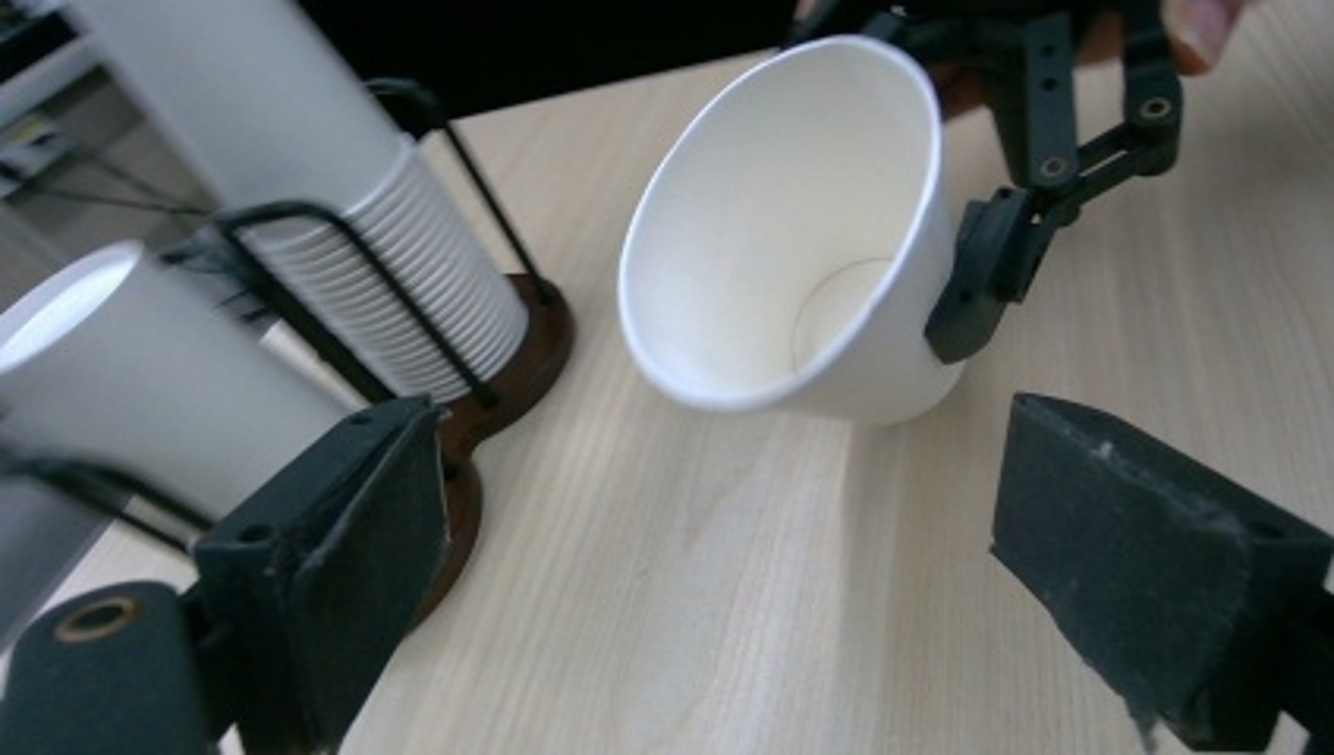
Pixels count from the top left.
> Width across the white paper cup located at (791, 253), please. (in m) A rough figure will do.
Something like 0.08 m.
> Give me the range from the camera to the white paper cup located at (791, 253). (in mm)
Its depth is about 204 mm.
